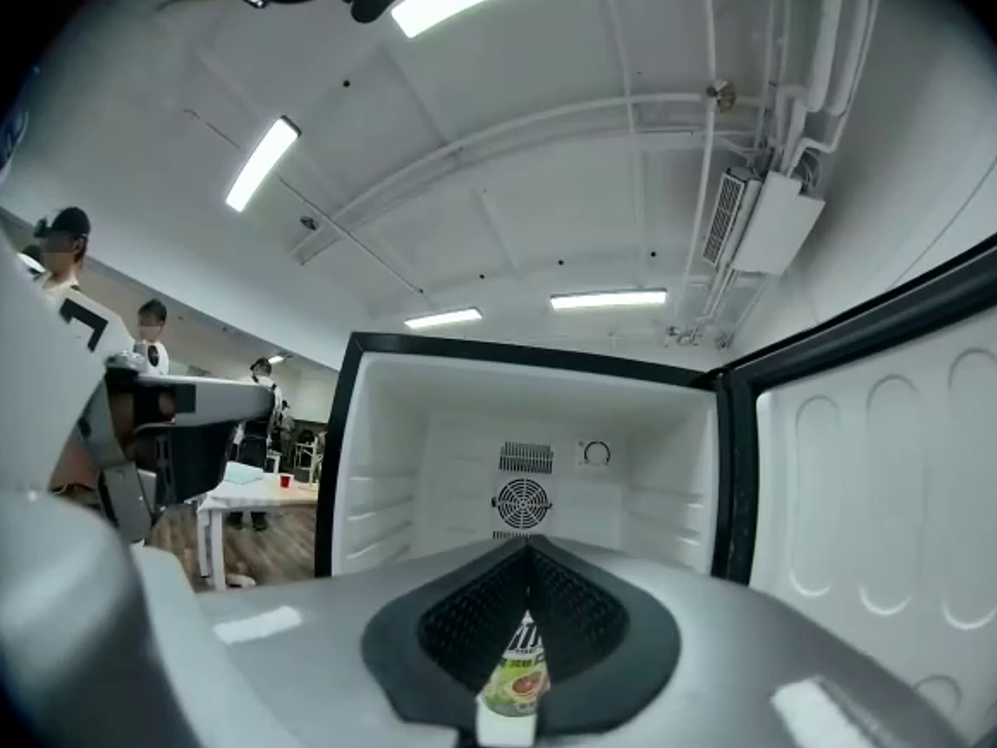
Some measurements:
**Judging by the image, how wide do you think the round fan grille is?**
3 in.

